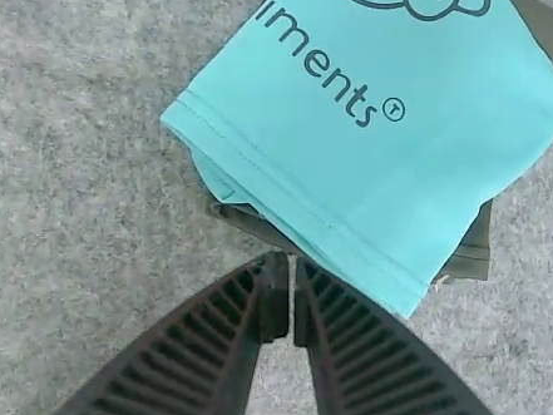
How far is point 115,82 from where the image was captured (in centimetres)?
27.8

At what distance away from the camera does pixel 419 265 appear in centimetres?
25.3

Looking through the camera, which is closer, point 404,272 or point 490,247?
point 404,272

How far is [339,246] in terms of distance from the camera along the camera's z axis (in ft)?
0.807

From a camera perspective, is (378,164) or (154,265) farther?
(154,265)

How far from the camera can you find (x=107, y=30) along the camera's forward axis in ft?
0.902

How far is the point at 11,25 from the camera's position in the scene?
0.880 feet

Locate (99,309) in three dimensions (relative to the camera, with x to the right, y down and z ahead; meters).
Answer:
(-0.085, 0.049, 0.288)

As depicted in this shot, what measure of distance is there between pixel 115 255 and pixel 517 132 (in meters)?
0.208

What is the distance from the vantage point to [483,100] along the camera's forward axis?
273 millimetres

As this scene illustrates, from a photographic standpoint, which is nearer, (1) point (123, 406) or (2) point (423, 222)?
(1) point (123, 406)

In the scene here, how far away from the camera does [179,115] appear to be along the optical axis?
9.63 inches

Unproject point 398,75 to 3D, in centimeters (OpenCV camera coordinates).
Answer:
(5.9, -6.4, 26.8)

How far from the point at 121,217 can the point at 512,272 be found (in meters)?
0.223

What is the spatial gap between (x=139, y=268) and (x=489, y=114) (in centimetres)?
19.0

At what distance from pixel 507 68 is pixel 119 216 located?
8.15 inches

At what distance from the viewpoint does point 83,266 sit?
285 millimetres

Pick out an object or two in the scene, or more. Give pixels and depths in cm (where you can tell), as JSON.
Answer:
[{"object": "folded dark shirt", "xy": [469, 247]}, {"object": "teal shirt", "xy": [381, 89], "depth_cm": 26.6}]
